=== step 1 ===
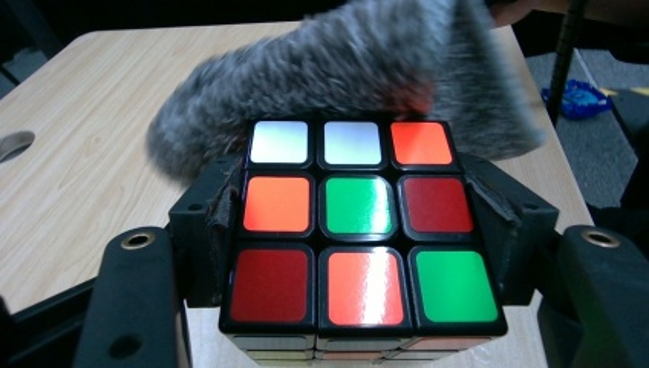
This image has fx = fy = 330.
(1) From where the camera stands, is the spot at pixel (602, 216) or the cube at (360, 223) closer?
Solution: The cube at (360, 223), it seems.
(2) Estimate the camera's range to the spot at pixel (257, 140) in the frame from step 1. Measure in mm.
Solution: Its depth is about 94 millimetres.
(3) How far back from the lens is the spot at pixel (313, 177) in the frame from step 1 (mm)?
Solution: 87 millimetres or so.
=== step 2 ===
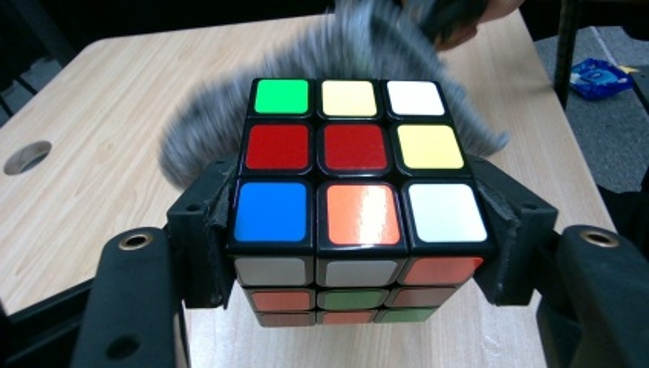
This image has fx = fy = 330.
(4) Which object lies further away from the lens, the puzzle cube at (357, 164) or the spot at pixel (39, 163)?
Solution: Farther: the spot at pixel (39, 163)
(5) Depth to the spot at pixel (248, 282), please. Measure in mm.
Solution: It's about 83 millimetres away.
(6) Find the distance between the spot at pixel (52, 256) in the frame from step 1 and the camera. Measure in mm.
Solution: Maybe 244 millimetres.
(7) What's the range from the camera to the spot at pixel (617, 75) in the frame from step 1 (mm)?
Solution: Close to 1401 millimetres.
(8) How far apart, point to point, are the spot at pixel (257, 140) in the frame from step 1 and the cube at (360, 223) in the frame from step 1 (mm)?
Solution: Close to 38 millimetres.
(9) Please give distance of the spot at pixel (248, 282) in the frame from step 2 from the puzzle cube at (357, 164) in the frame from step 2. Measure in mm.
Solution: They're about 40 millimetres apart.
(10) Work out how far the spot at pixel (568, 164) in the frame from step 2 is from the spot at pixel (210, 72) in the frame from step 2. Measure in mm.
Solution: I get 368 millimetres.
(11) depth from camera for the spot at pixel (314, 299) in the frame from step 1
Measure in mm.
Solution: Maybe 67 millimetres.
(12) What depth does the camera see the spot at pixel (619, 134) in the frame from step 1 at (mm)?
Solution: The spot at pixel (619, 134) in the frame from step 1 sits about 1178 millimetres away.
